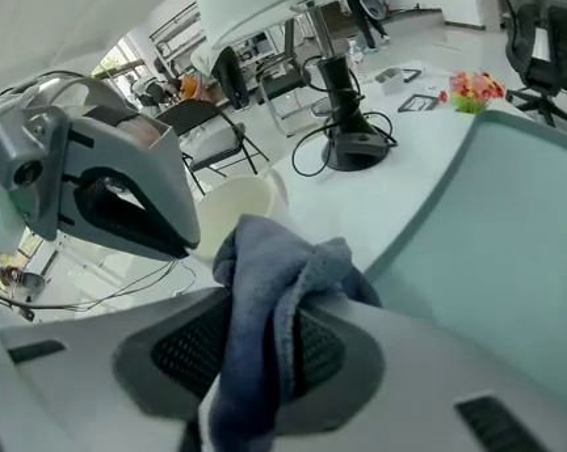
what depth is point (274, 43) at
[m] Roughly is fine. It's about 2.47 meters away.
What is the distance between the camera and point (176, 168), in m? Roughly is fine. About 0.10 meters.
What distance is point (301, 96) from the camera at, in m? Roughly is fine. 2.08 meters from the camera.
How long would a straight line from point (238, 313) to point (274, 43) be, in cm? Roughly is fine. Close to 386 centimeters.
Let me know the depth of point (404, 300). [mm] It's roughly 152 millimeters from the lens.
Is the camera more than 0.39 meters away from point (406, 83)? Yes
